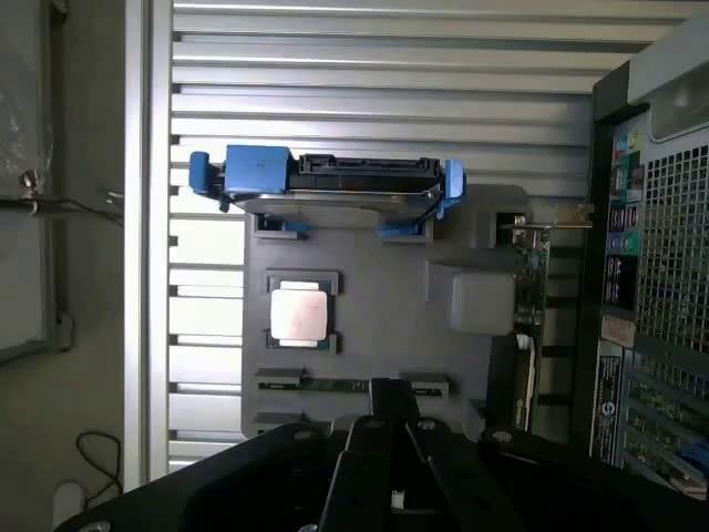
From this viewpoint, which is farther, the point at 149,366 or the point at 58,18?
the point at 58,18

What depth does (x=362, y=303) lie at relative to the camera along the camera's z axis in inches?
13.28

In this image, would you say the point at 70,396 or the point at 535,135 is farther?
the point at 70,396

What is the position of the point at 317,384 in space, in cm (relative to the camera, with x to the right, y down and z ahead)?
(-2.8, 8.8, 34.0)

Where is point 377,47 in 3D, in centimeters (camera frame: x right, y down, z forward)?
(1.9, -17.6, 34.0)

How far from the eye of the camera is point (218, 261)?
34.9 centimetres

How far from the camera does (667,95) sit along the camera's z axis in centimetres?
26.0

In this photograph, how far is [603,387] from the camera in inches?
12.78

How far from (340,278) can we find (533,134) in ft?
0.613

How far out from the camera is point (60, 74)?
1177mm

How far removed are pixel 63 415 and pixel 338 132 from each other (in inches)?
52.42

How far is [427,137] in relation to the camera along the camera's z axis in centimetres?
34.1

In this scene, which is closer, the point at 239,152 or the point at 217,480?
the point at 217,480

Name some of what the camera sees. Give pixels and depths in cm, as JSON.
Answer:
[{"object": "ram", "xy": [331, 386], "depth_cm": 34.0}, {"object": "upright green card", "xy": [530, 277], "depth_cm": 26.8}, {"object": "square silver processor chip", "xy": [299, 310], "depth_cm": 32.5}, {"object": "hard drive", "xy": [334, 183], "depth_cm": 18.7}, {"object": "slatted metal table", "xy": [388, 65], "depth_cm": 33.9}, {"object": "grey holder", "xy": [377, 321], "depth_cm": 33.8}]

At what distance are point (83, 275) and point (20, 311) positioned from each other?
17.9 centimetres

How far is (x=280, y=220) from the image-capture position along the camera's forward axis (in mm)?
296

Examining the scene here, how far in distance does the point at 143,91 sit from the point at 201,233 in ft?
0.398

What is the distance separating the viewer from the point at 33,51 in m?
1.091
